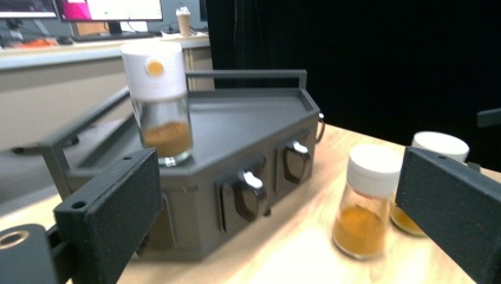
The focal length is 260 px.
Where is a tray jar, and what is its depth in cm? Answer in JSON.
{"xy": [160, 101], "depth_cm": 26.3}
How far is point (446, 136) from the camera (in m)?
0.326
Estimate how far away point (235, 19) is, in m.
1.429
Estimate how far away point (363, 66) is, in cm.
110.8
